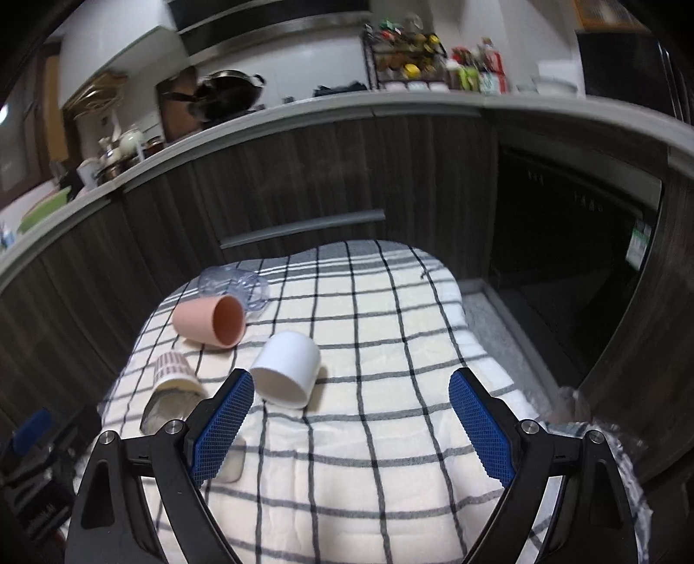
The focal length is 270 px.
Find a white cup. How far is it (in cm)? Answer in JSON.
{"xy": [285, 368], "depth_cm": 23.3}
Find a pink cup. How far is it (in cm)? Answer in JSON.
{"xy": [211, 328], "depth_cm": 31.0}
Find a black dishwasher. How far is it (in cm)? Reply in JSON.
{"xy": [572, 241], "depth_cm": 46.7}
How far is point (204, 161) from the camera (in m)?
0.677
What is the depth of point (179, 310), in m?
0.342
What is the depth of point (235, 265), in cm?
56.3
